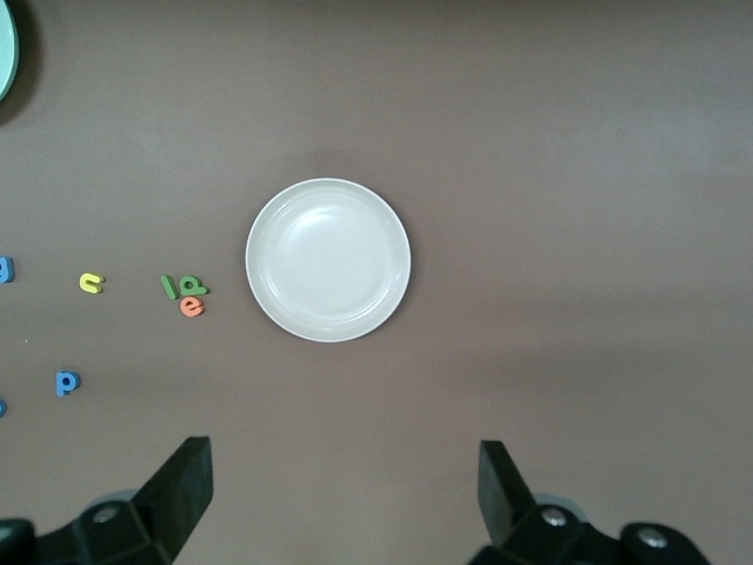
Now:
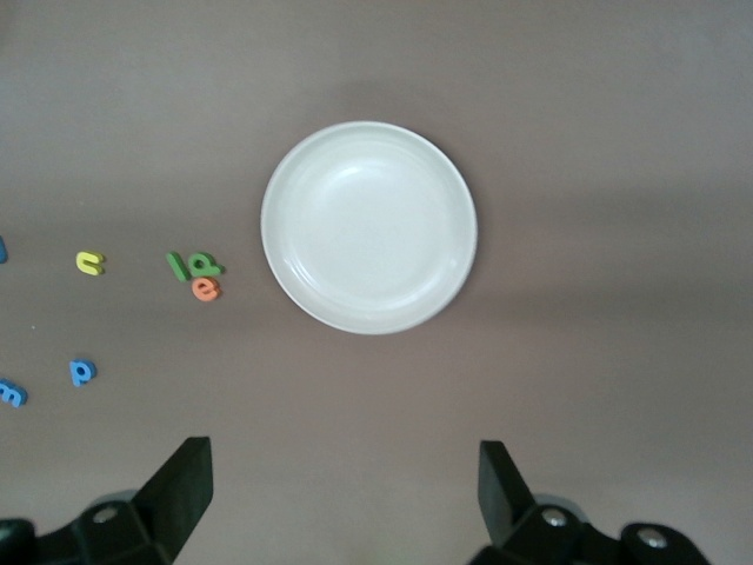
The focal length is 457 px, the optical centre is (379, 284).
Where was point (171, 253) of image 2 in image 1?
[165, 276]
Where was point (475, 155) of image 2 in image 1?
[410, 206]
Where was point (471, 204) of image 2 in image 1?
[407, 241]
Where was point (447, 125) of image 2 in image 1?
[390, 184]
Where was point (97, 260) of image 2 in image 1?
[98, 280]
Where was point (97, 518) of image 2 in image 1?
on the gripper
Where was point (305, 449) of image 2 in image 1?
[267, 451]
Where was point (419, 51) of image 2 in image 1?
[370, 132]
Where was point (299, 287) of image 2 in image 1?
[272, 304]
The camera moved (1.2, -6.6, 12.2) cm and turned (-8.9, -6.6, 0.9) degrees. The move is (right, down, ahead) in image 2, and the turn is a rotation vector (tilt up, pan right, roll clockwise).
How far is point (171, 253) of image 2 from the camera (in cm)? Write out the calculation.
Match in image 1: (165, 276)
Lens distortion: small
Without the rotation = (165, 276) rotated by (8.9, 6.6, -0.9) degrees = (223, 209)
Parallax in x = 223 - 171 = 52 px
Pixels from centre = 223 - 379 = -156 px
Depth = (focal length · move right - pixels from centre · move ahead) / parallax = (457 · 1.2 - (-156) · 12.2) / 52 = (548.4 - (-1903.2)) / 52 = 2451.6 / 52 = 47.1 cm
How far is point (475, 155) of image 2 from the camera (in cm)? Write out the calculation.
Match in image 1: (410, 206)
Lens distortion: small
Without the rotation = (410, 206) rotated by (8.9, 6.6, -0.9) degrees = (464, 128)
Parallax in y = 128 - 155 = -27 px
Pixels from centre = 128 - 284 = -156 px
Depth = (focal length · move down - pixels from centre · move ahead) / parallax = (457 · (-6.6) - (-156) · 12.2) / (-27) = (-3016.2 - (-1903.2)) / (-27) = -1113 / (-27) = 41.2 cm
